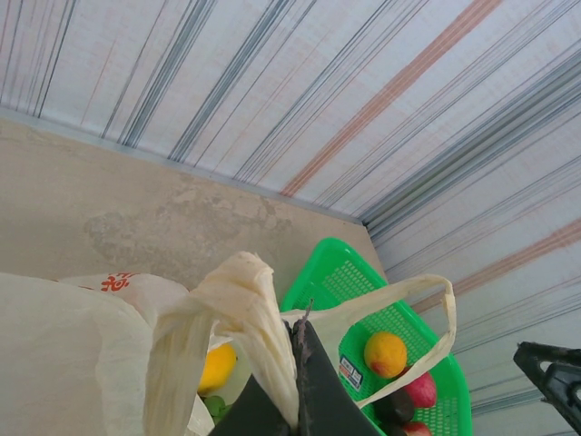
Question: Check this for me: is the orange fruit seen at (386, 351) wider than 0.03 m? (yes/no)
Answer: yes

Question: The green fruit seen at (214, 403) stays put; if you carried the orange fruit seen at (386, 351) there, would you move it right or left across the image?
Answer: left

Question: When the pink fruit seen at (422, 391) is moved to the green fruit seen at (214, 403), does it go right or left in the photo?
Answer: left

Question: To reach the orange fruit seen at (386, 351), which is stationary, would the green fruit seen at (214, 403) move closer to the camera or farther from the camera?
Answer: farther

